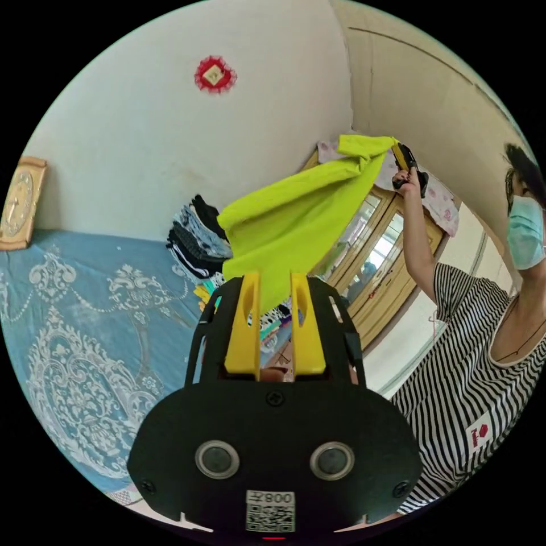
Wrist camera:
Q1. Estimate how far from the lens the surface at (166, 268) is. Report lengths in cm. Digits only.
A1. 76.0

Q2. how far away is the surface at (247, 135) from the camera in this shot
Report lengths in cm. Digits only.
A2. 87.3

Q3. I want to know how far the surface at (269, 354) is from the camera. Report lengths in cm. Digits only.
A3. 75.1

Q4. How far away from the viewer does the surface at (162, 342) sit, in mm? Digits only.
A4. 424

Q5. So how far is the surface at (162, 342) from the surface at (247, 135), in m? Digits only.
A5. 1.319

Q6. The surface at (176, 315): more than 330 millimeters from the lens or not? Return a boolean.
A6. True

